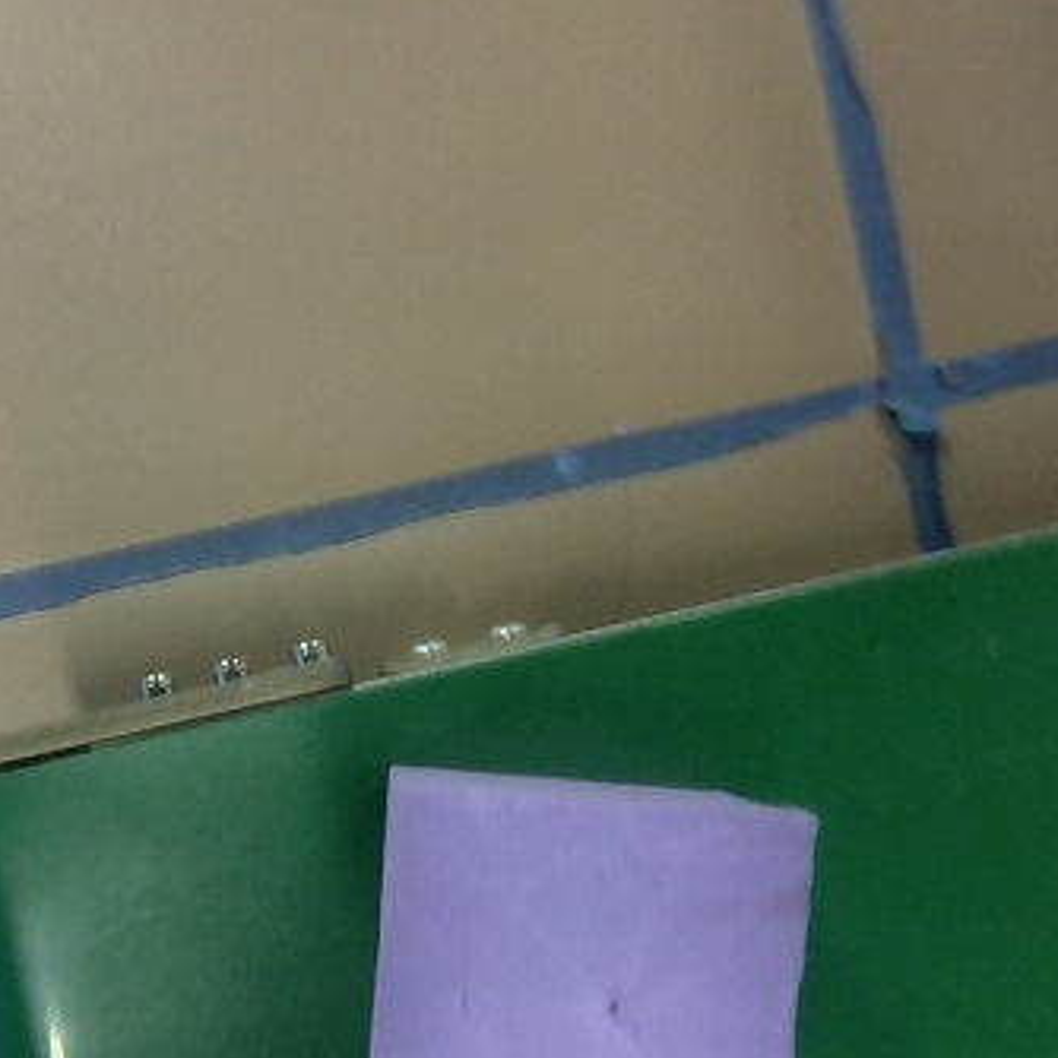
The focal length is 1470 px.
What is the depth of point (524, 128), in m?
0.33
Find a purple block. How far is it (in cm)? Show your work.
Position in the image: (587, 1002)
Edges: (376, 994), (797, 1019)
Size in the image = sqrt((797 - 376)^2 + (1019 - 994)^2) = 422 px
Real size ≈ 7.1 cm
Depth = focal length * real size / size in the image = 1470 * 7.1 / 422 = 24.7 cm
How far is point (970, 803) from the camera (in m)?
0.26
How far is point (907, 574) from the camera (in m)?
0.26
